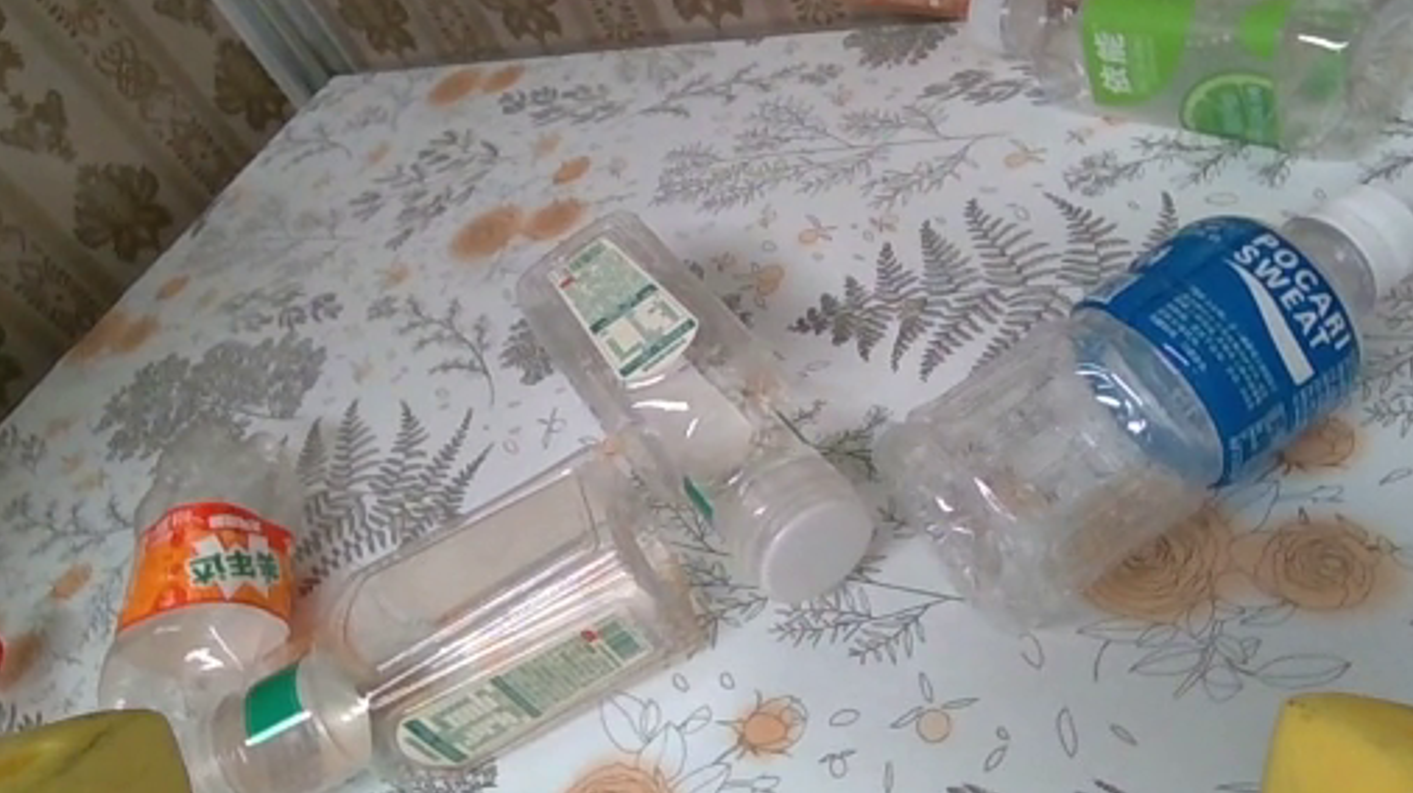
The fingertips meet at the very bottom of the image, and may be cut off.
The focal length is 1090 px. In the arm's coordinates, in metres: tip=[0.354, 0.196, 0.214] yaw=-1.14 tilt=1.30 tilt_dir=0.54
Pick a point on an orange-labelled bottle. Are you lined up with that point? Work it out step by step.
Orange-labelled bottle: pixel (216, 579)
Spot straight below the gripper: below the picture
Gap right in the picture ≈ -0.246 m
Gap up in the picture ≈ 0.186 m
Picture right, in the arm's axes = (cos(yaw), sin(yaw)) = (cos(-1.14), sin(-1.14)) = (0.418, -0.909)
Picture up, in the arm's axes = (-sin(yaw), cos(yaw)) = (0.909, 0.418)
Move = gap right · picture right + gap up · picture up = -0.246 · (0.418, -0.909) + 0.186 · (0.909, 0.418) = (0.066, 0.301) m
Goal = tip + move = (0.354, 0.196) + (0.066, 0.301) = (0.420, 0.497) m
Distance to move = √(0.066² + 0.301²) = 0.308 m
Lined up (within 0.02 m)? 0.308 ≥ 0.02, so no
